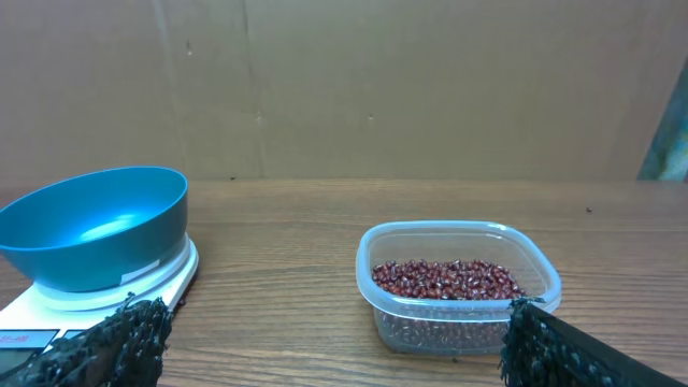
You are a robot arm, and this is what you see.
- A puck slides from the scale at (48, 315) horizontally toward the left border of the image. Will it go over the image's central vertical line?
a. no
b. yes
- a
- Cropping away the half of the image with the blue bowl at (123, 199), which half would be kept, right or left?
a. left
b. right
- b
